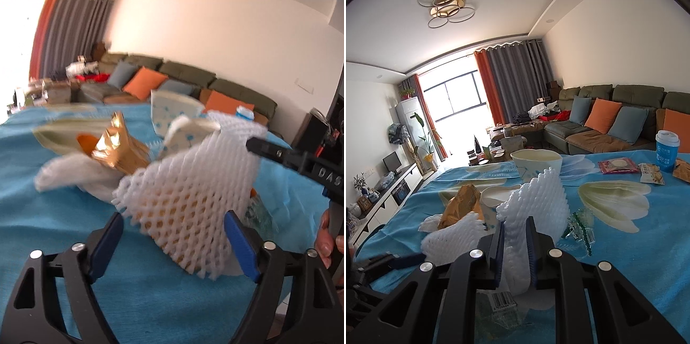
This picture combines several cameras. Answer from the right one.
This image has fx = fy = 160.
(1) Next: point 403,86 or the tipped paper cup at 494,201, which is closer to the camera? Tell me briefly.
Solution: The tipped paper cup at 494,201 is closer to the camera.
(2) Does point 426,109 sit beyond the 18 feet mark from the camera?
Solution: No.
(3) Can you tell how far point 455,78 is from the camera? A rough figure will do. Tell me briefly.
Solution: 10 feet from the camera.
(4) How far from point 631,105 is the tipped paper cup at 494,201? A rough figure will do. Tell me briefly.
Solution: I'd say 5 feet.
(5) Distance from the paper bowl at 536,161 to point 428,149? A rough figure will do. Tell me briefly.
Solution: Roughly 11 feet in a straight line.
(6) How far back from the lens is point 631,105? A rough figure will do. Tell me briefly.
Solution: I'd say 4 feet.
